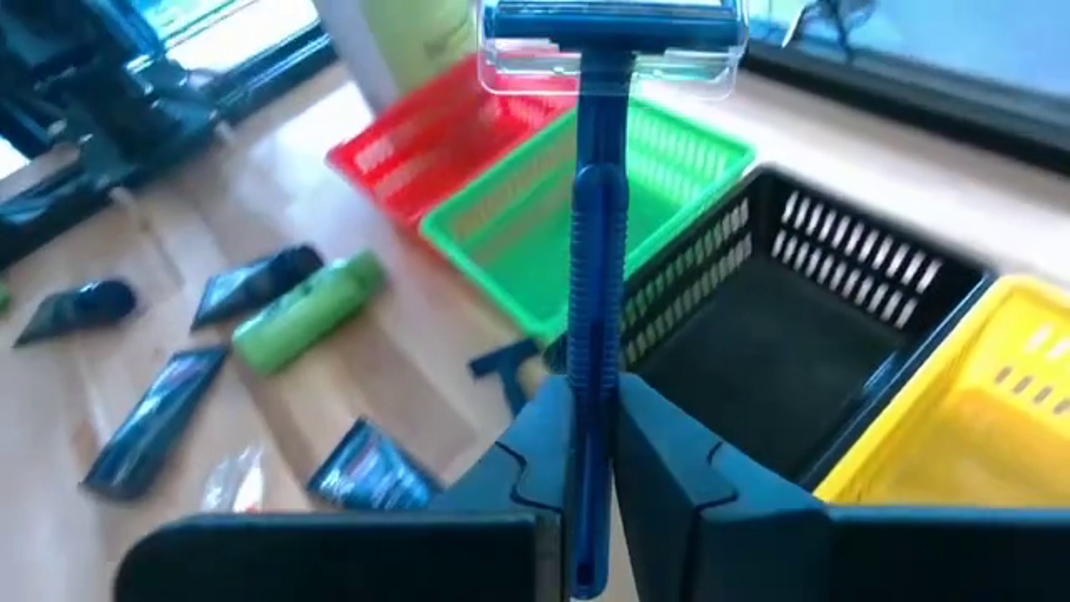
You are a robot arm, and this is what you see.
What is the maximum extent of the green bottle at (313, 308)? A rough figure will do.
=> 10 cm
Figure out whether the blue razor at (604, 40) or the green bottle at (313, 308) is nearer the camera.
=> the blue razor
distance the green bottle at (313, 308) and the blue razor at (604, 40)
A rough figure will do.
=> 29 cm
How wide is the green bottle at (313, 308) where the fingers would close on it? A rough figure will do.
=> 3 cm
